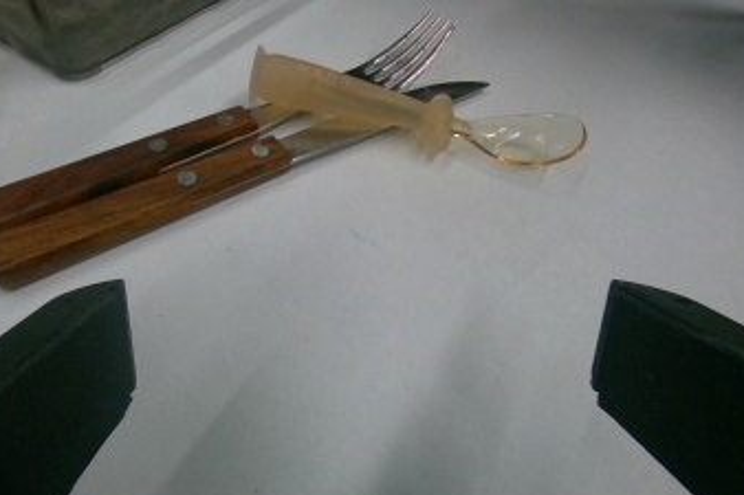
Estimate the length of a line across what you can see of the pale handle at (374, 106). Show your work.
Physical size ~ 7.8 cm
Endpoints: (251, 75), (451, 126)
Size in pixels = sqrt((451 - 251)**2 + (126 - 75)**2) = 206 px
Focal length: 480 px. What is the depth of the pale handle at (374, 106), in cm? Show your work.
Depth = focal length * physical size / size in pixels = 480 * 7.8 / 206 = 18.2 cm
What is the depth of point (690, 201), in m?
0.188
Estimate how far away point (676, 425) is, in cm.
6.5
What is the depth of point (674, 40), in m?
0.268
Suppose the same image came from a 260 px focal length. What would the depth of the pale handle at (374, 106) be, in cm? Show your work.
Depth = focal length * physical size / size in pixels = 260 * 7.8 / 206 = 9.8 cm
